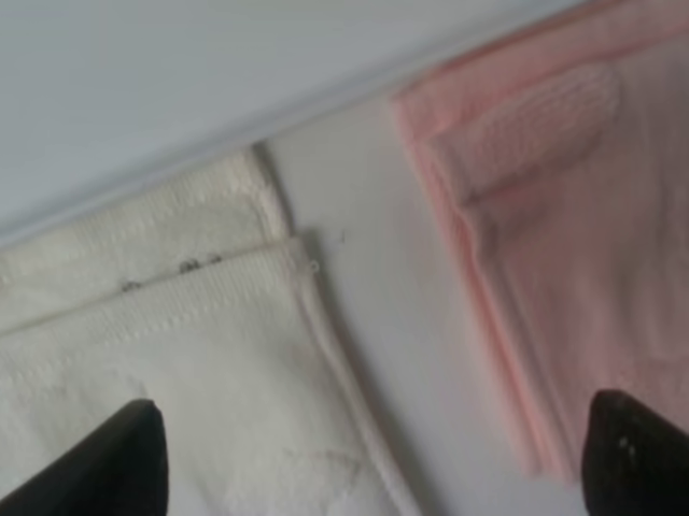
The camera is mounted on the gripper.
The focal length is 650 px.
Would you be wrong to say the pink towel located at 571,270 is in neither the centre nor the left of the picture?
no
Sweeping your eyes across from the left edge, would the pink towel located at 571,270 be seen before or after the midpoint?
after
